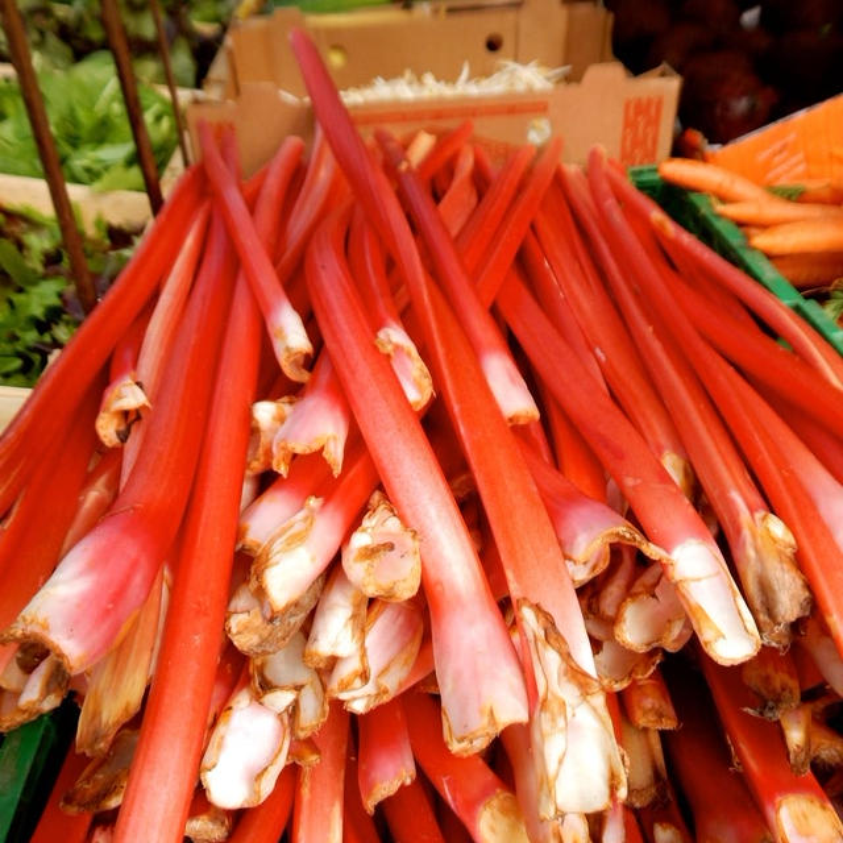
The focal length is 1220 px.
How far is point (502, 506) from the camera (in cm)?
69.3
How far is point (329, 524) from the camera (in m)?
0.685
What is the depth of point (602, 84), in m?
1.064
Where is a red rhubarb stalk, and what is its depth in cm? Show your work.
Location: (524, 556)
Edge pixels: (387, 145), (598, 809)
Size in pixels = √((598 − 387)² + (809 − 145)²) = 697 px
Actual size ≈ 38.1 cm
Depth = focal length × actual size ÷ size in pixels = 1220 × 38.1 ÷ 697 = 66.7 cm
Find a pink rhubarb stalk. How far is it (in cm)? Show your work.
Location: (707, 435)
Edge pixels: (593, 158), (787, 640)
Size in pixels = √((787 − 593)² + (640 − 158)²) = 520 px
Actual size ≈ 31.4 cm
Depth = focal length × actual size ÷ size in pixels = 1220 × 31.4 ÷ 520 = 73.7 cm
